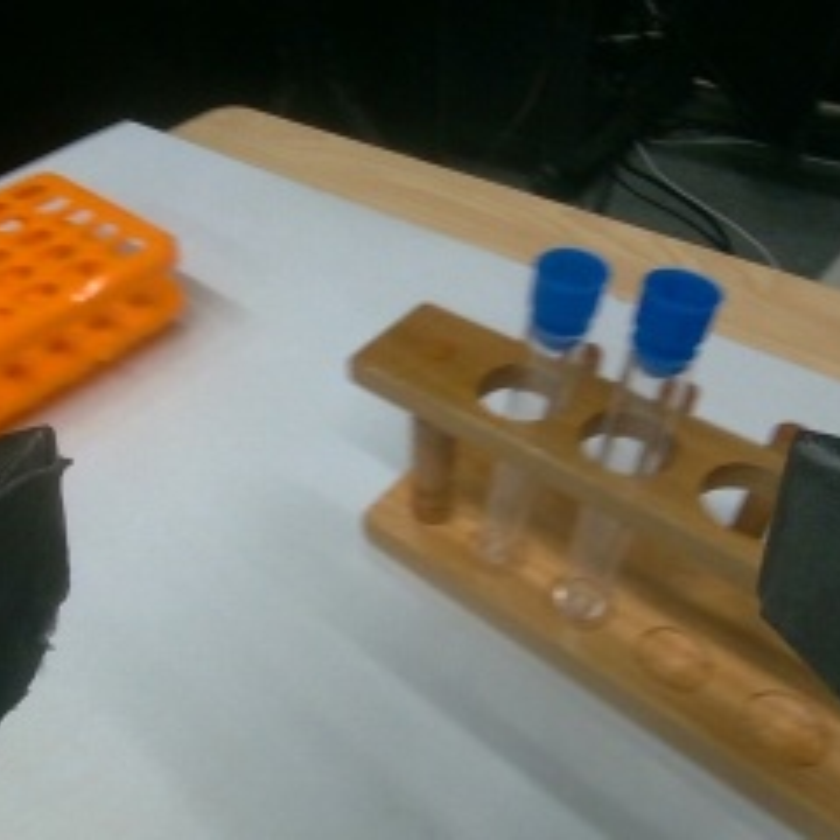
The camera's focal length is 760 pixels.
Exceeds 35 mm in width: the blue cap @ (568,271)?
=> Nope
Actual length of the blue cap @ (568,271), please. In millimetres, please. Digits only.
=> 23
